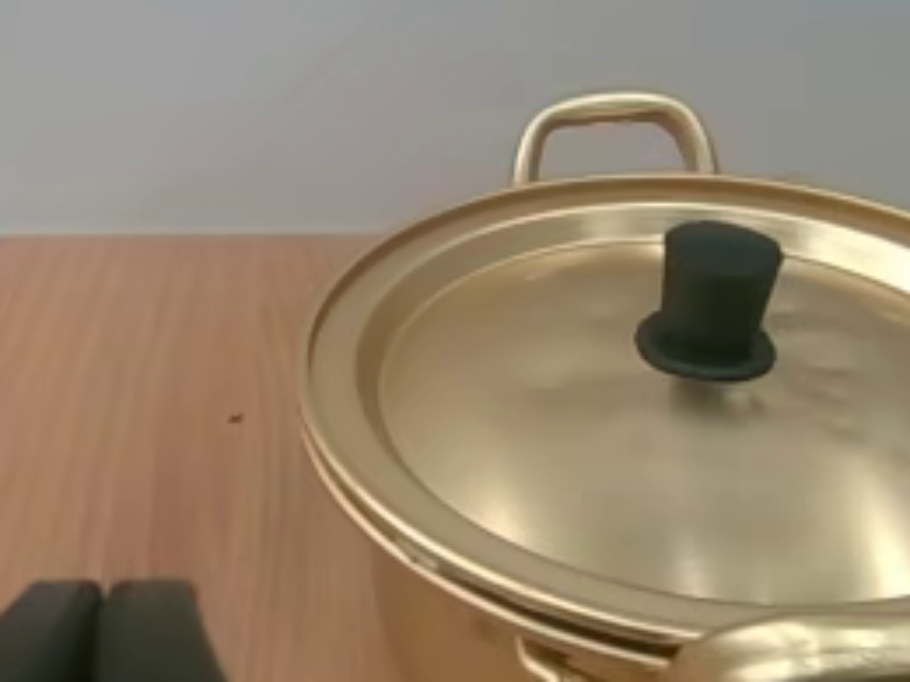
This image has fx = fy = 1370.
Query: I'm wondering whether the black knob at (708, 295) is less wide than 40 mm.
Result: Yes.
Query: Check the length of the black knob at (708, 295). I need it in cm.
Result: 3.1 cm.
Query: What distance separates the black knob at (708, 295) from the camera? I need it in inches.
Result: 10.3 in.
